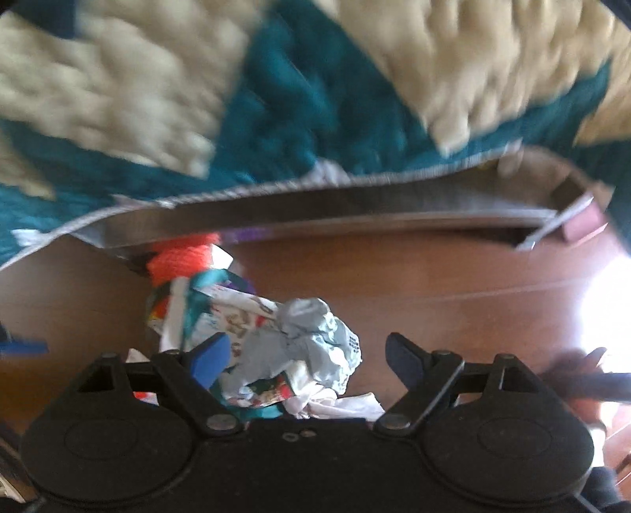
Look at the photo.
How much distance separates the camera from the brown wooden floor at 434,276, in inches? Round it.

approximately 14 inches

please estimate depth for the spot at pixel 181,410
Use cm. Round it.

approximately 6 centimetres

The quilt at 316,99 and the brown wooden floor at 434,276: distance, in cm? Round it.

approximately 29 centimetres

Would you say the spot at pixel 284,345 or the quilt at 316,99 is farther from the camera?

the spot at pixel 284,345

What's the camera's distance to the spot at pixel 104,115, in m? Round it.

approximately 0.11 metres

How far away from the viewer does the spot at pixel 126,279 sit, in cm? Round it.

approximately 41 centimetres

